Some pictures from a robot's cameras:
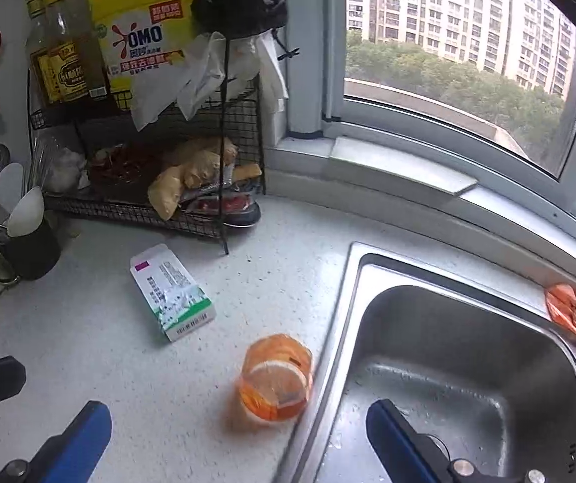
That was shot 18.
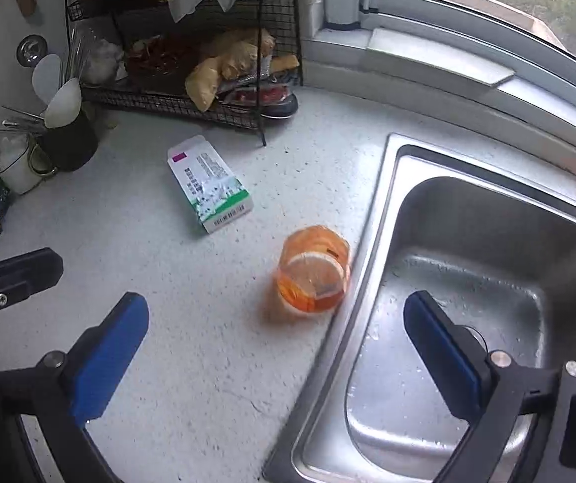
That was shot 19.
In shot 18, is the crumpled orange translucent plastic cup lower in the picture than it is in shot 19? yes
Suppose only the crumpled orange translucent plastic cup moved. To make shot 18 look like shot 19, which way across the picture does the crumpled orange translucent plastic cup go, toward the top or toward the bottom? toward the top
